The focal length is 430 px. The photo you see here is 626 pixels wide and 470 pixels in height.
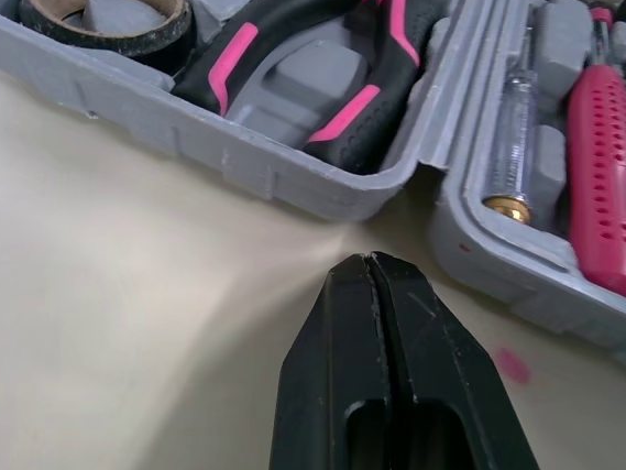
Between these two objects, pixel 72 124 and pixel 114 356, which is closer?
pixel 114 356

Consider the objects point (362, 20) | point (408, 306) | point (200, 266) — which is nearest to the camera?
point (408, 306)

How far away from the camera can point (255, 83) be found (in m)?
0.115

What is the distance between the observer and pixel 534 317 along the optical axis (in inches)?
3.67

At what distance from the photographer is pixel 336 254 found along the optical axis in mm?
99

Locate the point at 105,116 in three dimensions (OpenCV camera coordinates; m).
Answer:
(-0.047, -0.027, 0.099)

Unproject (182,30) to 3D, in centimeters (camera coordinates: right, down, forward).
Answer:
(-3.3, -5.1, 10.8)

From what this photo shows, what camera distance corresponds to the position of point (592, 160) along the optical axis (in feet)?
0.372

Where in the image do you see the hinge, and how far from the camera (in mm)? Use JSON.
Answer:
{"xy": [437, 148], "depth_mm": 94}

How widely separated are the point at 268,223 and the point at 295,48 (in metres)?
0.058

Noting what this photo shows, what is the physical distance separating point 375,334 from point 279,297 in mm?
31

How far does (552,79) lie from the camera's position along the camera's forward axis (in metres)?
0.135

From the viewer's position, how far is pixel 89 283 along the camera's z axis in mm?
87

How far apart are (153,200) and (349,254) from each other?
46mm

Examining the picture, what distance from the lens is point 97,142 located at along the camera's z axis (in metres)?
0.104

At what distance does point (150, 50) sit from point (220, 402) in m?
0.080

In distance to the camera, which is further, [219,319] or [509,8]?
[509,8]

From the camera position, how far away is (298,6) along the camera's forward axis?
119 mm
